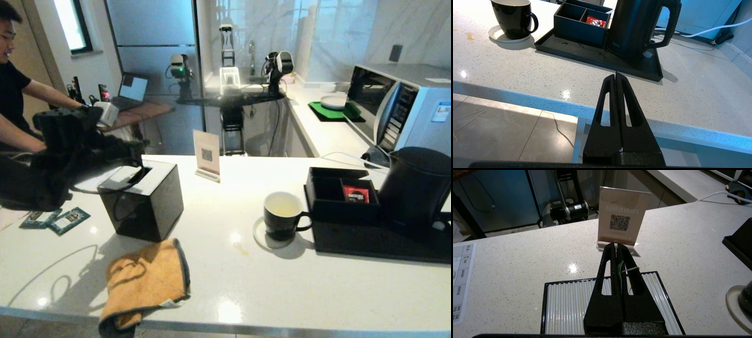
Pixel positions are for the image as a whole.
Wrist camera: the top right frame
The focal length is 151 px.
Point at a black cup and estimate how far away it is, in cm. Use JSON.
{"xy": [512, 18], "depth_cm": 37.5}
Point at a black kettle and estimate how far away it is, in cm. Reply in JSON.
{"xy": [633, 28], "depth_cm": 40.6}
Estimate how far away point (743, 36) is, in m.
0.614
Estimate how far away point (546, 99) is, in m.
0.283
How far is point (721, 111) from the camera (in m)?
0.354
